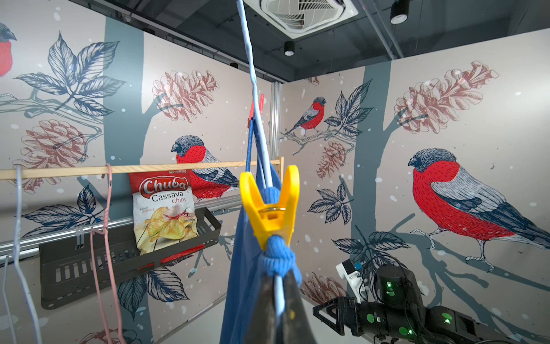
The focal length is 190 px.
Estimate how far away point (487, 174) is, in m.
0.532
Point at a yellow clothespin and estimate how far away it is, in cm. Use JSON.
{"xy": [272, 218], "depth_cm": 9.2}
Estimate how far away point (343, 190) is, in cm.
80.0
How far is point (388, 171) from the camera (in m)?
0.689
